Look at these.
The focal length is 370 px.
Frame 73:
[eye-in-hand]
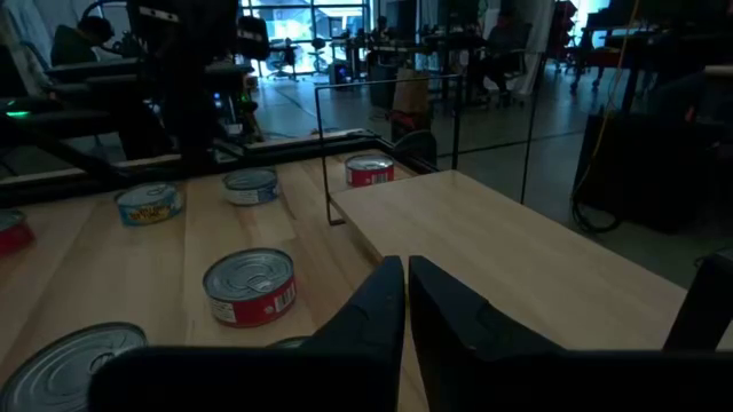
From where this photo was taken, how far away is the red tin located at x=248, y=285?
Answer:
Roughly 34.2 cm.
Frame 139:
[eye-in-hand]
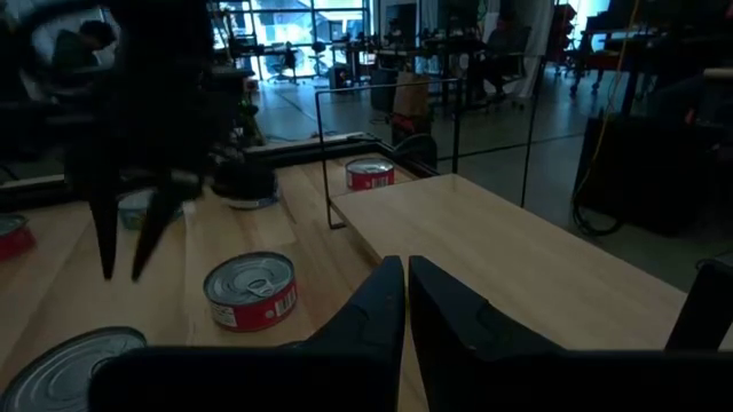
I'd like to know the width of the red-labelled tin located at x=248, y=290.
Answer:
Roughly 7.7 cm.
